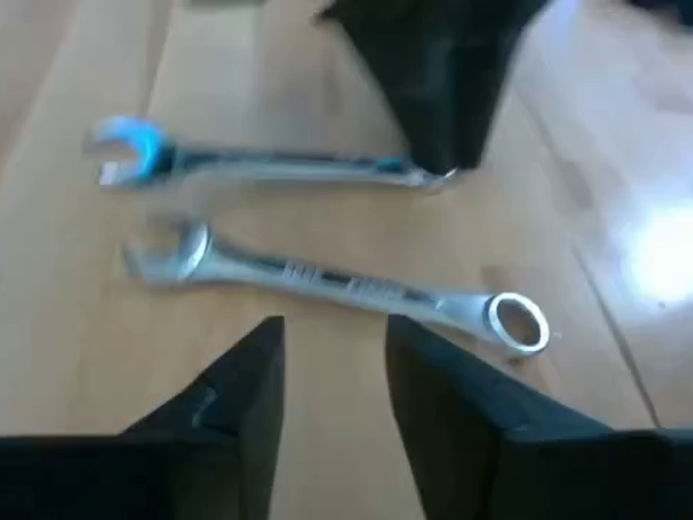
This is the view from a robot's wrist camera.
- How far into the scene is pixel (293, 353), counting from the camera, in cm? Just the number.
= 14.6
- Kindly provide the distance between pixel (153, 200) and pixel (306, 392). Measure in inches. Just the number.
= 3.5
